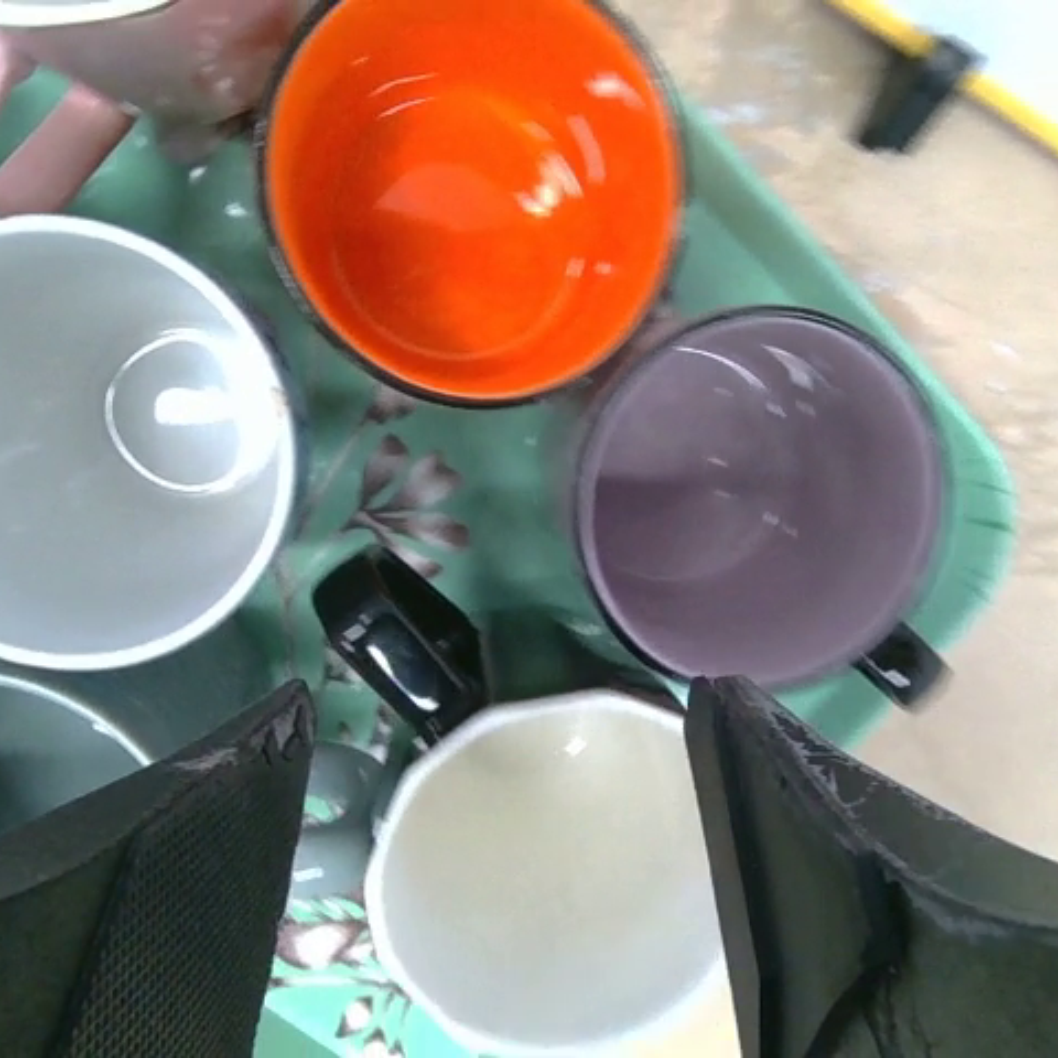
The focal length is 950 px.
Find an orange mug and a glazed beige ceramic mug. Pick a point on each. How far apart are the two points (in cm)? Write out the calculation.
Orange mug: at (470, 131), depth ≈ 26.0 cm
Glazed beige ceramic mug: at (170, 60), depth ≈ 17.3 cm
Gap across the image ≈ 5.2 cm
Depth gap = 26.0 - 17.3 = 8.7 cm
Total distance = √(gap across the image² + depth gap²) = √(5.2² + 8.7²) = 10.1 cm
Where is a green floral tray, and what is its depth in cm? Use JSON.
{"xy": [424, 472], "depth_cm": 28.4}
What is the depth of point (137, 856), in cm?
8.7
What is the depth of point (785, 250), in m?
0.280
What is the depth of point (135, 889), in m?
0.087
